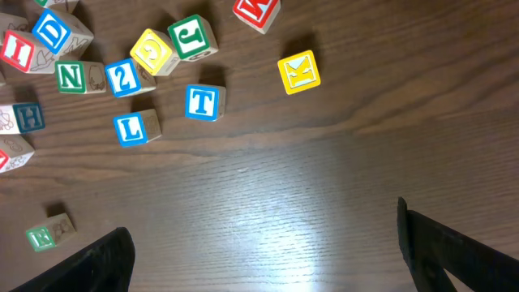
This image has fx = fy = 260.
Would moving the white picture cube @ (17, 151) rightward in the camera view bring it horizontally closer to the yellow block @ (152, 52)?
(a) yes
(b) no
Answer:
a
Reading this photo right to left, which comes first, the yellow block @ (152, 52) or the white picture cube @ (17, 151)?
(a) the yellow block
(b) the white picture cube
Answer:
a
